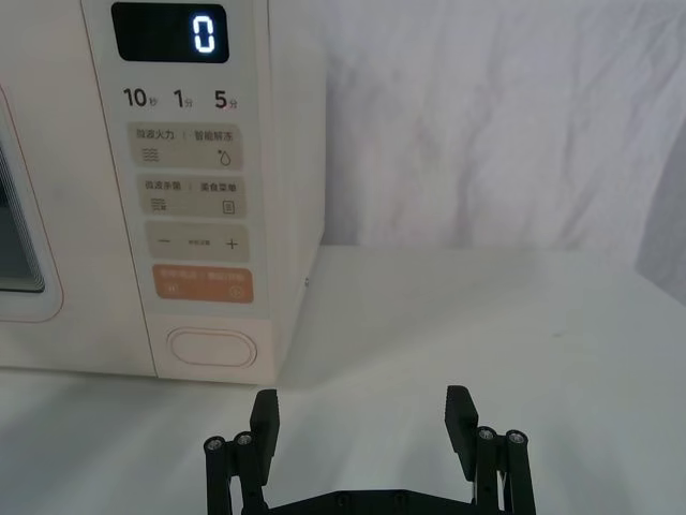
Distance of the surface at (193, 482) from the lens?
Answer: About 22.7 centimeters.
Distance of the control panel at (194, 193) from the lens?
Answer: About 22.3 centimeters.
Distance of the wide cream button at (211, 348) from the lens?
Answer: About 26.6 centimeters.
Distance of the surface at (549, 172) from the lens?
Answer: About 56.2 centimeters.
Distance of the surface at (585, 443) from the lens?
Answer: About 25.8 centimeters.
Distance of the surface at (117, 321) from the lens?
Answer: About 26.2 centimeters.
